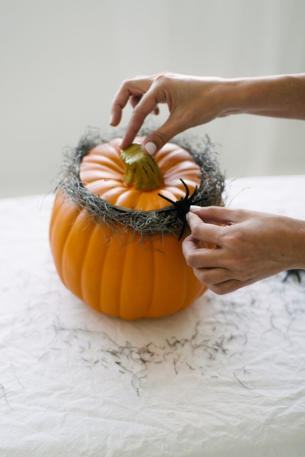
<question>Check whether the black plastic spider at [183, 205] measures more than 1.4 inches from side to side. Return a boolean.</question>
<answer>True</answer>
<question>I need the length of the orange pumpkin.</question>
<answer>8.8 inches.</answer>
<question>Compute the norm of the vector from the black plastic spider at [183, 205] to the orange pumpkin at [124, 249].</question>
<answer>3.5 inches.</answer>
